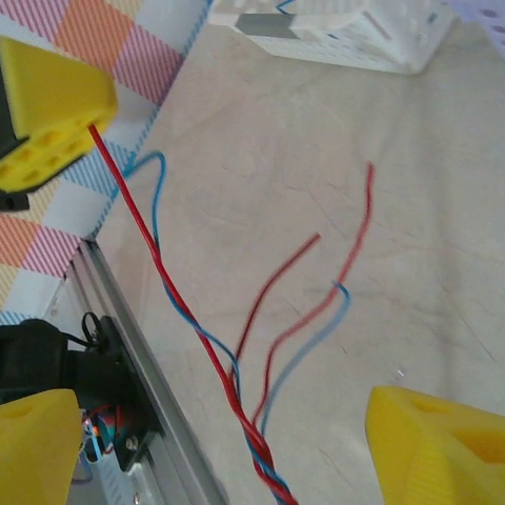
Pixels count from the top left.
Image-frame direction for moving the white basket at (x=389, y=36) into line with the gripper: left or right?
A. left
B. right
A
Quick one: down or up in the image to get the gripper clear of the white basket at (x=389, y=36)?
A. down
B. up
A
